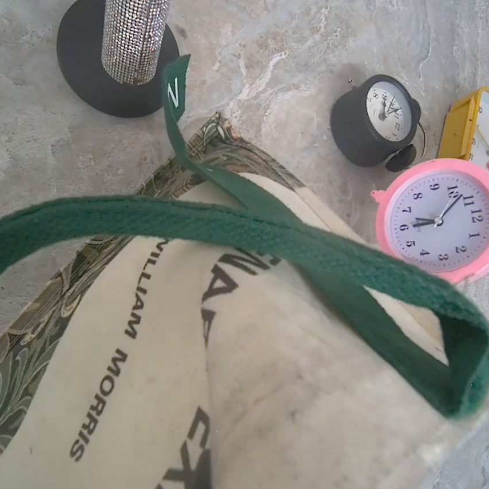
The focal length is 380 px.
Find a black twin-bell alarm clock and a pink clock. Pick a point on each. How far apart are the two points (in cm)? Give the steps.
Black twin-bell alarm clock: at (374, 115), depth ≈ 43.1 cm
Pink clock: at (442, 215), depth ≈ 36.1 cm
Gap in the image plane ≈ 11.6 cm
Depth gap = 43.1 - 36.1 = 7.0 cm
Straight-line distance = sqrt(gap in the image plane^2 + depth gap^2) = sqrt(11.6^2 + 7.0^2) = 13.5 cm
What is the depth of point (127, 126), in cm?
35.7
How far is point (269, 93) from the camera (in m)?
0.421
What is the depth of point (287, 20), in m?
0.447
